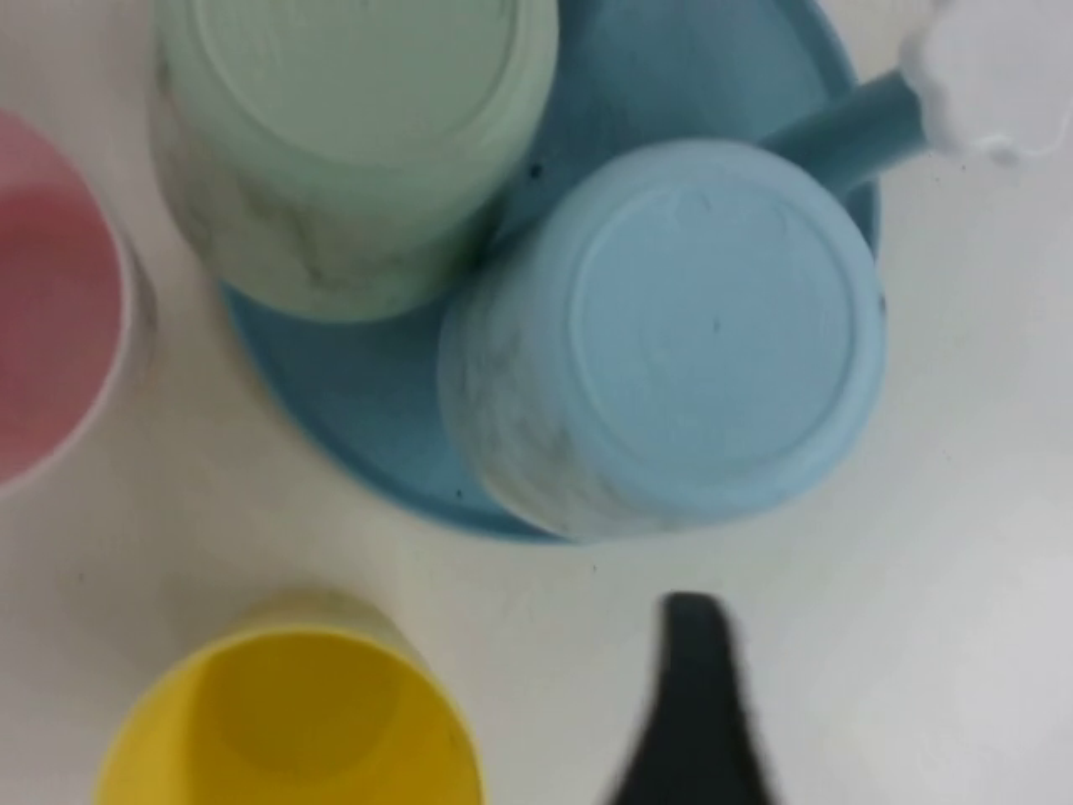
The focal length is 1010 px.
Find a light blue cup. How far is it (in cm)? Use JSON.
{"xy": [664, 361], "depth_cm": 15.7}
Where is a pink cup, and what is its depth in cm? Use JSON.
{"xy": [76, 297], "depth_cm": 26.3}
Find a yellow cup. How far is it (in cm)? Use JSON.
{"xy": [311, 705], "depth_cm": 28.4}
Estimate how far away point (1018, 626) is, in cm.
33.0
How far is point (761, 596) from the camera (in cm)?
31.5
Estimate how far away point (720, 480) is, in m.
0.158
